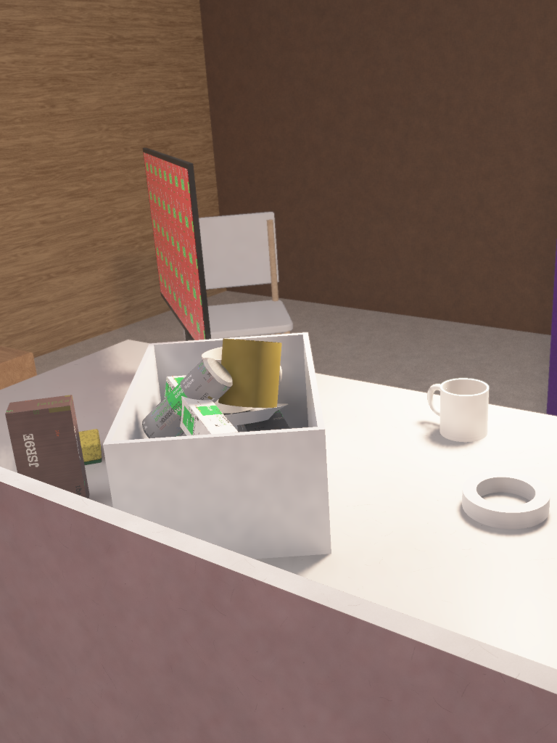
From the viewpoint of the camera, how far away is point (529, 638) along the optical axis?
0.776 m

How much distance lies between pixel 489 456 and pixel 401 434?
0.153m

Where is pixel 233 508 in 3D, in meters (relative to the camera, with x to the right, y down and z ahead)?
(-0.054, 0.166, 0.916)

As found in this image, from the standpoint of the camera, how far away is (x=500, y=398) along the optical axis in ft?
10.956

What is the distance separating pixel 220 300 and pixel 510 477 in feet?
14.290

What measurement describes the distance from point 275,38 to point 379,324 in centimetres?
185.2

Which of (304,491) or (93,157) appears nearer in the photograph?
(304,491)

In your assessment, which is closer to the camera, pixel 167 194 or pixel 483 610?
pixel 483 610

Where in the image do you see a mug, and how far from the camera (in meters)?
(462, 410), 1.187 meters

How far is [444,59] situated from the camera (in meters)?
3.989

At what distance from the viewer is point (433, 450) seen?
118.6 cm

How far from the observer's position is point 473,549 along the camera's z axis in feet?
3.046

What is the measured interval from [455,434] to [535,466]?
14.0 cm

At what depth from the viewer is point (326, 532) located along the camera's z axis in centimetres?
93.0

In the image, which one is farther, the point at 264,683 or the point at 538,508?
the point at 538,508

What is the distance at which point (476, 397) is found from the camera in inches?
46.42

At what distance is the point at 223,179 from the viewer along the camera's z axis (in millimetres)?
5207

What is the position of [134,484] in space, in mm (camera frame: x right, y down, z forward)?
(-172, 134, 903)
